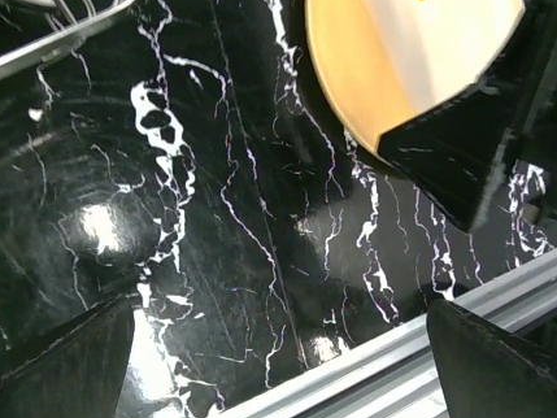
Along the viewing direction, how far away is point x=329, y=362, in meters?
0.343 m
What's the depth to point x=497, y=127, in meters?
0.209 m
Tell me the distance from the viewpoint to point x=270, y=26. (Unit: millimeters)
331 mm
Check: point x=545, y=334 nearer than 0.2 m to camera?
nope
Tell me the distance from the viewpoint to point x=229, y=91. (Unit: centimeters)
31.7 cm
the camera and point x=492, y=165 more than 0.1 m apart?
yep
